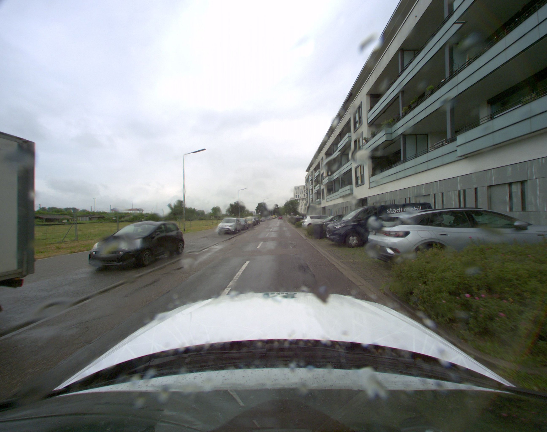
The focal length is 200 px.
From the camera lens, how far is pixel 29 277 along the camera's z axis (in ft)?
11.4

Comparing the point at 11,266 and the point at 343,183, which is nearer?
the point at 11,266

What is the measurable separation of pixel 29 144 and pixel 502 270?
23.5ft

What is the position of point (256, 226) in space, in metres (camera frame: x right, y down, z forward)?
(-3.92, 2.08, 37.56)

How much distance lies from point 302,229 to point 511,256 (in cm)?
2048

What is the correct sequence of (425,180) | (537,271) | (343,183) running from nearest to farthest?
(537,271), (425,180), (343,183)

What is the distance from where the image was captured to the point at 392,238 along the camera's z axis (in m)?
5.01

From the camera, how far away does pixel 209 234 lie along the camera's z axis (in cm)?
2031

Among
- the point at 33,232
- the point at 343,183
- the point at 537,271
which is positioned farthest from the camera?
the point at 343,183

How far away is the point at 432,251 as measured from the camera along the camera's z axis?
3770mm

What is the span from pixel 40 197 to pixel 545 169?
48.5 ft

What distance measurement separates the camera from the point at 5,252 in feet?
10.3

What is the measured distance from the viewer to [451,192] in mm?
11830

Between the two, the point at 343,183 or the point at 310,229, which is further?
the point at 343,183

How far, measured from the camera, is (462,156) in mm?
10682

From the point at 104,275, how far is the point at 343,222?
9240 millimetres

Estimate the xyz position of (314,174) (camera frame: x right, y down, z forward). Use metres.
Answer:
(10.82, -11.79, 60.03)

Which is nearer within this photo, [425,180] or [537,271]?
[537,271]

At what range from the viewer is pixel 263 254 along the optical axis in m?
8.58

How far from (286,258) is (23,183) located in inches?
255

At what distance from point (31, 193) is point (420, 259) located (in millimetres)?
6687

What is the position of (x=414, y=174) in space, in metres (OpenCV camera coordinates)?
(10.10, -2.91, 15.05)

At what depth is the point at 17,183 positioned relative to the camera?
10.8ft
